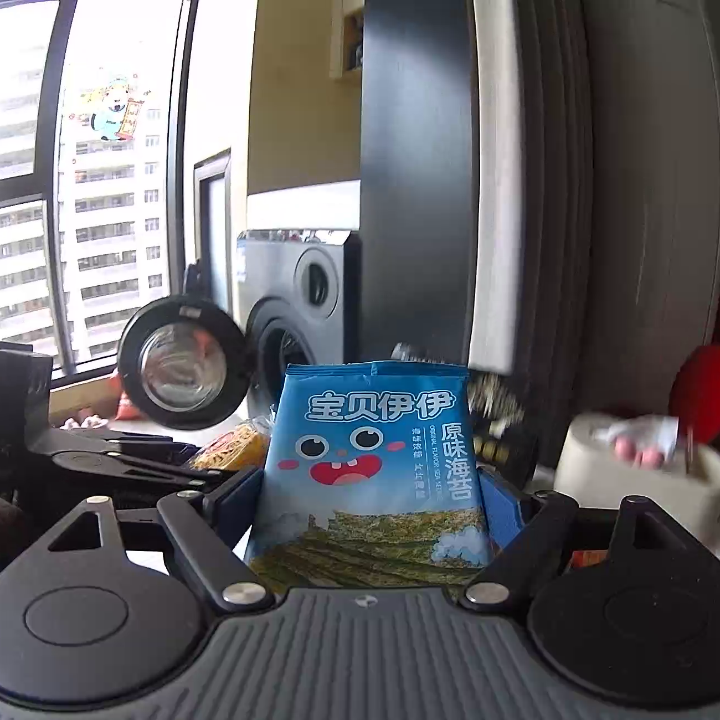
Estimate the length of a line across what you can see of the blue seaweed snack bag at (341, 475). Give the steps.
True size ≈ 7.1 cm
Edge pixels: (265, 478), (475, 471)
Apparent size = sqrt((475 - 265)^2 + (478 - 471)^2) = 210 px
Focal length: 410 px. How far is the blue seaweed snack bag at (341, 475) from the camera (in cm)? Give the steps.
Depth = focal length * true size / apparent size = 410 * 7.1 / 210 = 13.9 cm
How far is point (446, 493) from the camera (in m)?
0.126
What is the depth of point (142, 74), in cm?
144.7
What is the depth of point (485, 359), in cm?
62.4
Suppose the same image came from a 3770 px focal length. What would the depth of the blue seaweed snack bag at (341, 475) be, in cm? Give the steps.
Depth = focal length * true size / apparent size = 3770 * 7.1 / 210 = 127.5 cm
